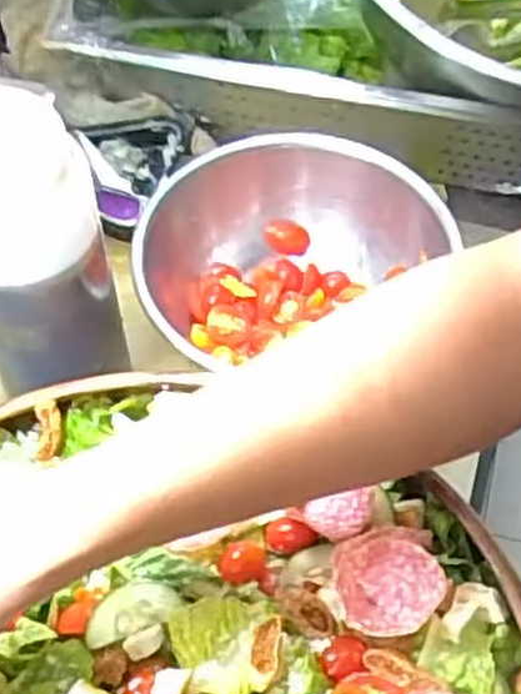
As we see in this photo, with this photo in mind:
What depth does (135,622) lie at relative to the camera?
1.314 feet

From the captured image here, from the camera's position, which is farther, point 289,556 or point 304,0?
point 304,0

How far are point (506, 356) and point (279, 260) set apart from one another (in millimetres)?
301

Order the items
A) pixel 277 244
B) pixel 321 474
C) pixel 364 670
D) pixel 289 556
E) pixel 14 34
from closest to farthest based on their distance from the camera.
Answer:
1. pixel 321 474
2. pixel 364 670
3. pixel 289 556
4. pixel 277 244
5. pixel 14 34

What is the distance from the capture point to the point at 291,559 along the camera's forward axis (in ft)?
1.43

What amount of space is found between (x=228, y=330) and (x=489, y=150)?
251 mm

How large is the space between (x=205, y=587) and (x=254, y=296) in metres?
0.26

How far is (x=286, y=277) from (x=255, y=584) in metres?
0.26

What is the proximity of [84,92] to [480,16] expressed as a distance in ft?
1.07

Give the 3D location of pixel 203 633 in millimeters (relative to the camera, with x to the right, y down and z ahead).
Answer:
(-25, 126, 389)

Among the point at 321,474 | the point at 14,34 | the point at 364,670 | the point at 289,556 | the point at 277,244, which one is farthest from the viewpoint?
the point at 14,34

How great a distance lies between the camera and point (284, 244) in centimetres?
63.8

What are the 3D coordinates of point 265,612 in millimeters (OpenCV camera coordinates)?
(2, 124, 412)

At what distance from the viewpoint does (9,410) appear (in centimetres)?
46.4

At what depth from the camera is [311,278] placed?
62.7cm

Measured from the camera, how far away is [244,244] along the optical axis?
0.63 m

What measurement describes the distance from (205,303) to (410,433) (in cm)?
26.7

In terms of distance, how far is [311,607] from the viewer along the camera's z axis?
40.9 cm

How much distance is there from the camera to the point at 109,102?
700mm

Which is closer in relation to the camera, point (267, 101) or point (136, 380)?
point (136, 380)

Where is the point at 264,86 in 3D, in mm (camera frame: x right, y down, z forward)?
(4, -184, 657)

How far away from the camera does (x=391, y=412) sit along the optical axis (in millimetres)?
353

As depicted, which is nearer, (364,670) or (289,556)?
(364,670)
